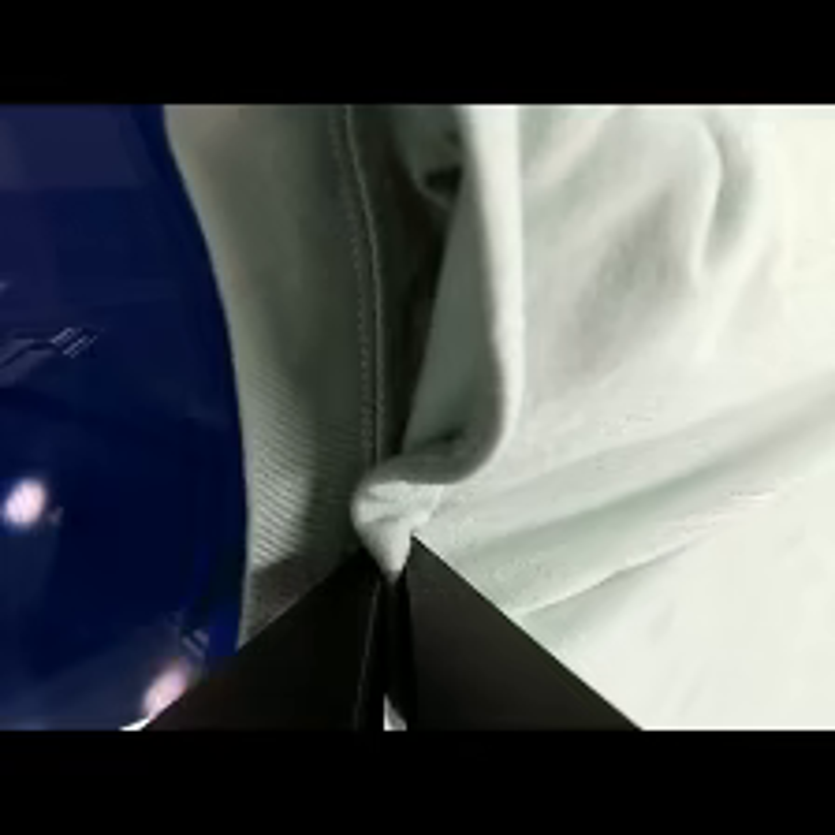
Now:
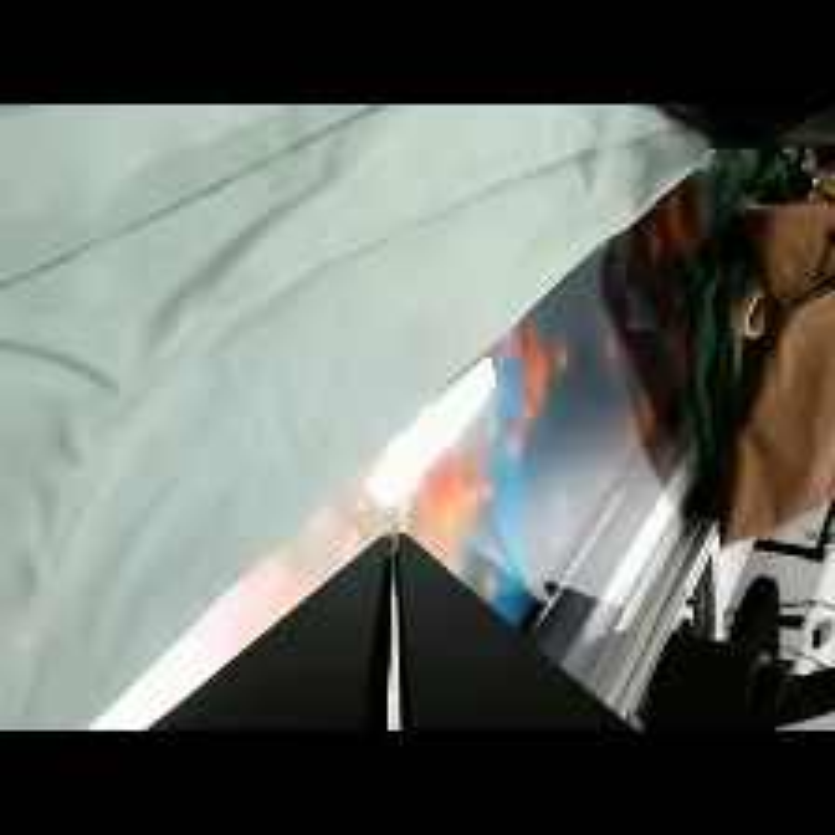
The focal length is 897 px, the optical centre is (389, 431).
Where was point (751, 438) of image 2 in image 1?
out of view
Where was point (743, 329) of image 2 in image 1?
out of view
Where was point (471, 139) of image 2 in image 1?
out of view
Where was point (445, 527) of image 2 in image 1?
out of view
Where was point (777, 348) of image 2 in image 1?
out of view
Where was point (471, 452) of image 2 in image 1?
out of view
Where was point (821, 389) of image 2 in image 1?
out of view
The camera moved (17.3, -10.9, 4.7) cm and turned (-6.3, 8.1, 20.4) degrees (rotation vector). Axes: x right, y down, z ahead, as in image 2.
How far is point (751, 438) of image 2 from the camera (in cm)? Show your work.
Match in image 1: out of view, so can't triangulate
Depth by eye ≈ 79.2 cm
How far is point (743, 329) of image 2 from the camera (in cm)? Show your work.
Match in image 1: out of view, so can't triangulate
Depth by eye ≈ 71.3 cm
